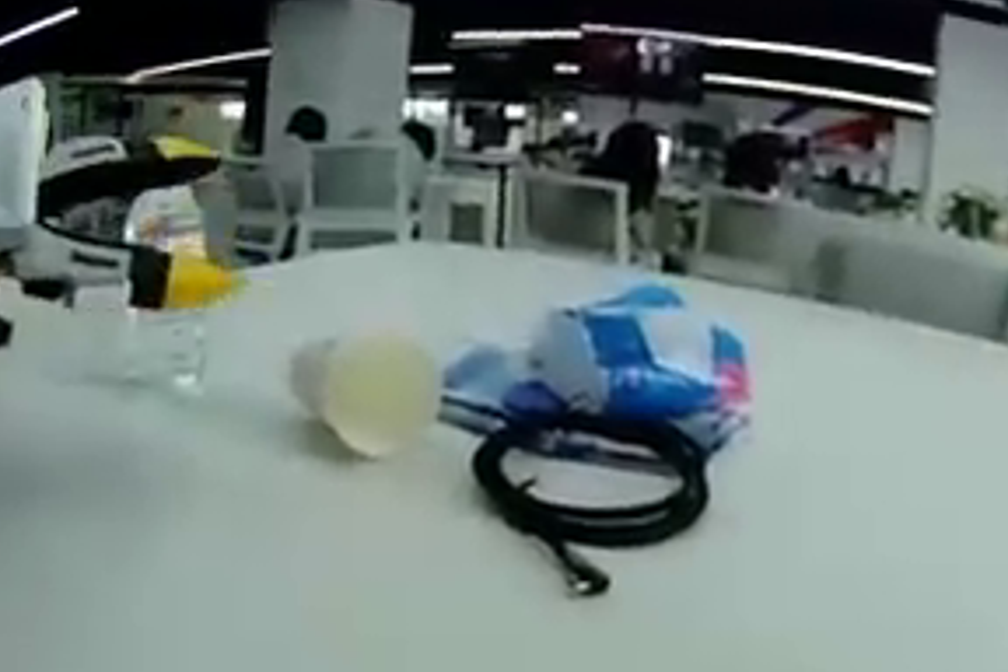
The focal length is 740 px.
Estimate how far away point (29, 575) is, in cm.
28.5
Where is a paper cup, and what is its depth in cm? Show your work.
Position in the image: (365, 386)
Endpoints: (299, 397), (439, 397)
Size in pixels = 439 - 299 = 140 px
Actual size: about 8.7 cm
Depth = focal length * actual size / size in pixels = 740 * 8.7 / 140 = 46.0 cm
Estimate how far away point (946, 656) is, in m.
0.274
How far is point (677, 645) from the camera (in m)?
0.283
